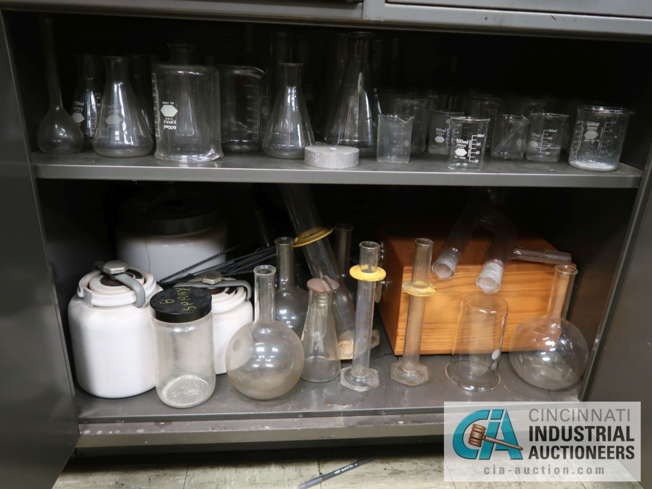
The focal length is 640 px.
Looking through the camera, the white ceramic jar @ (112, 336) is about 860 millimetres away.
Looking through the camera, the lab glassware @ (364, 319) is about 915 millimetres away.
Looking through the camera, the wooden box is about 977 millimetres away.
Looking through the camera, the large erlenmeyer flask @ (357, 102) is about 934 millimetres away.
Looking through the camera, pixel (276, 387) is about 899 millimetres away.
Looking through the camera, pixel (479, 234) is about 1048 millimetres away.
